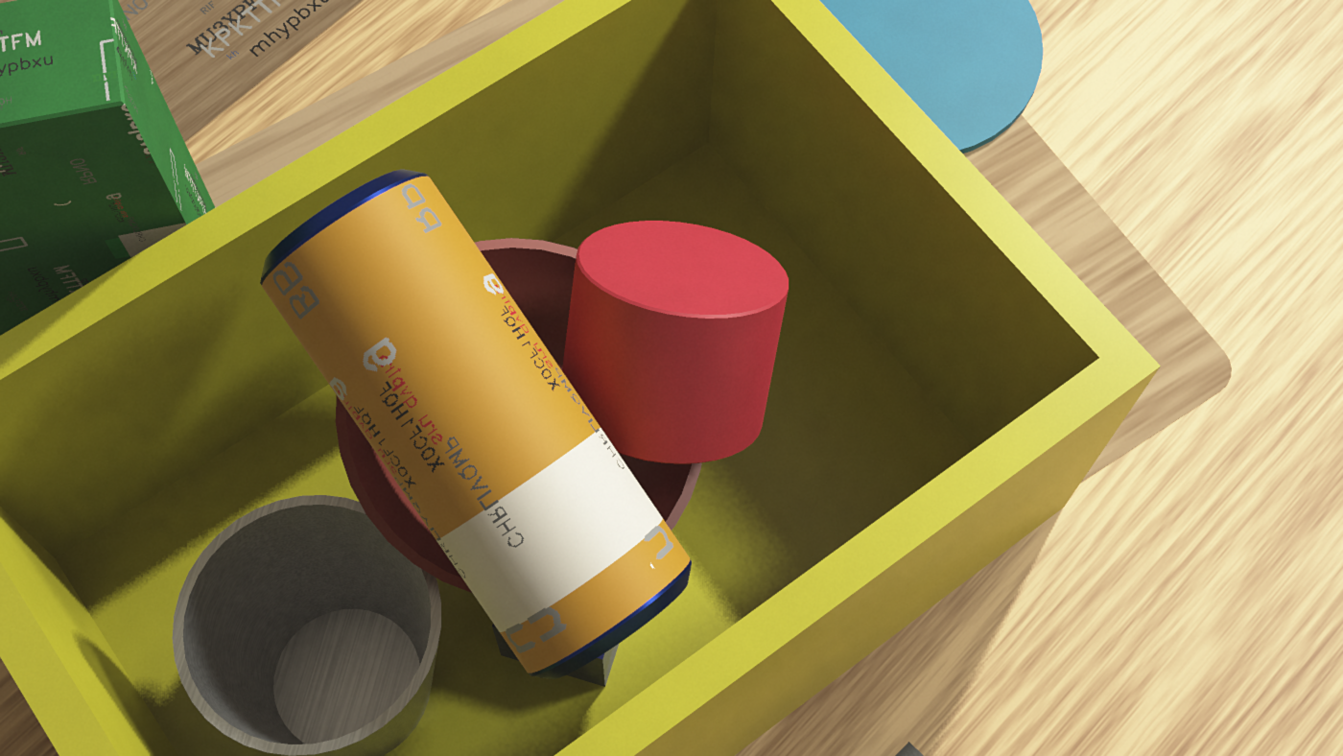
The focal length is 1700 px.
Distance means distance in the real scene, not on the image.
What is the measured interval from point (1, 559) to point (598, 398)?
0.165m

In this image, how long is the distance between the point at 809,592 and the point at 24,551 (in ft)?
0.781

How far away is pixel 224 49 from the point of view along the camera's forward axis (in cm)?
142.7

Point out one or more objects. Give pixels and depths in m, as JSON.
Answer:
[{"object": "cup", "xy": [308, 631], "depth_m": 0.558}]

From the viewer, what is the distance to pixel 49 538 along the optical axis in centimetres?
55.8

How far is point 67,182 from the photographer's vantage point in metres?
0.462

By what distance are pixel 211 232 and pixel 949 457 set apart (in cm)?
26.0

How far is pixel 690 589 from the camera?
570 millimetres

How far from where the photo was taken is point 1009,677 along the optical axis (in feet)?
1.847

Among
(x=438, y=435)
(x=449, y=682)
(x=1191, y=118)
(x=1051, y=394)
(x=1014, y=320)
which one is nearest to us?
(x=438, y=435)

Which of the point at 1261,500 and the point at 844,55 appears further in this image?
the point at 1261,500

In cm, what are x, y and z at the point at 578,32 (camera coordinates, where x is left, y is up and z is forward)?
(2.8, 10.6, 51.9)

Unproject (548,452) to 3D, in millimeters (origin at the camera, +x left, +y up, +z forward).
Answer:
(31, -19, 433)

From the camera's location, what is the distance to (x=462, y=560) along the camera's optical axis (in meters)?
0.441

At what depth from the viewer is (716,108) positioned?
614mm

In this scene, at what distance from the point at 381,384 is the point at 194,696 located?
11.6 centimetres

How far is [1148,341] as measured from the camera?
61.3 cm

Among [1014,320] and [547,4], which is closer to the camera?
[1014,320]
